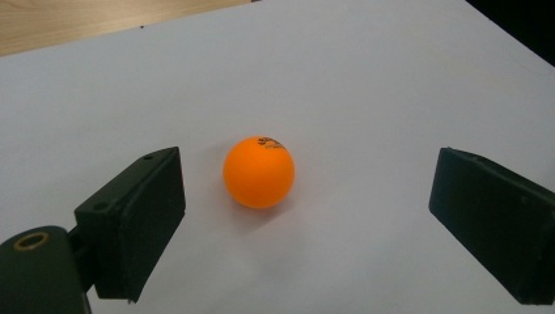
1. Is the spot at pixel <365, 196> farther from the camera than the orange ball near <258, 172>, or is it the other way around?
It's the spot at pixel <365, 196>.
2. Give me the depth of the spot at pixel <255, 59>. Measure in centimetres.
Depth: 23.6 cm.
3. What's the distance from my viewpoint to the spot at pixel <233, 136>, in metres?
Looks like 0.194 m.
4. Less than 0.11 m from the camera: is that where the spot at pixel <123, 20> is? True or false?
false
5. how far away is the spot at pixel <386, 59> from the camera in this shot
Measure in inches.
It's roughly 10.8 in from the lens.
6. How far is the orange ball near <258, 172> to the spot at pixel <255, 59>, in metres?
My estimate is 0.127 m.
